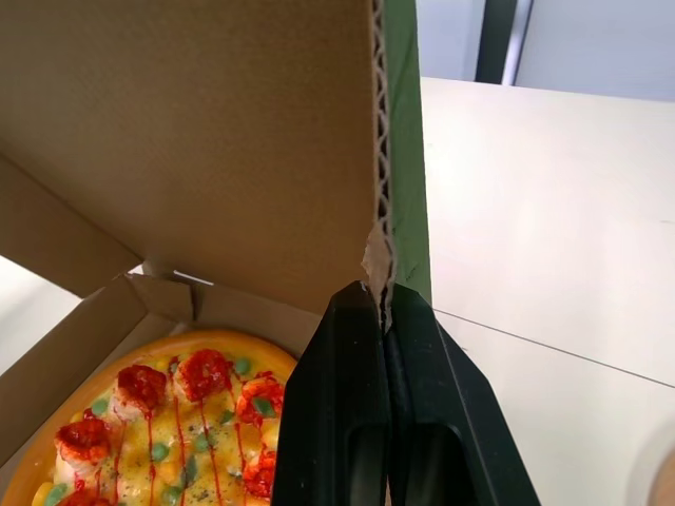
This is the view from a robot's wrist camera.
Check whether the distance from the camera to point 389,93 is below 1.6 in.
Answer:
no
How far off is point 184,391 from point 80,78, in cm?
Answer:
17.5 cm
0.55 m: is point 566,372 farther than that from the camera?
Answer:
no
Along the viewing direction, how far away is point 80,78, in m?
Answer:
0.123 m
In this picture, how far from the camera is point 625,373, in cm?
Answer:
24.8 cm
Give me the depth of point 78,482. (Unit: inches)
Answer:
8.4 in
